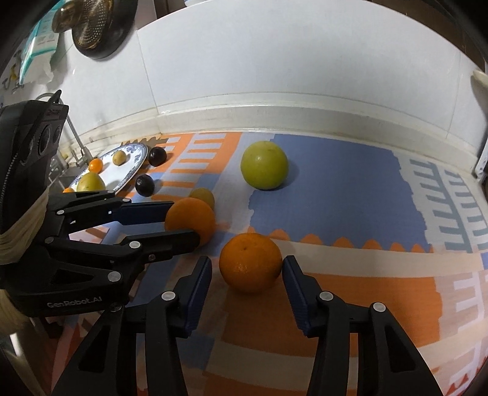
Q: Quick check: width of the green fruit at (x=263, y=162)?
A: Somewhere near 0.046 metres.
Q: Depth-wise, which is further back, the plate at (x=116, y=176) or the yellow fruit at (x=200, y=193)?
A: Looks like the plate.
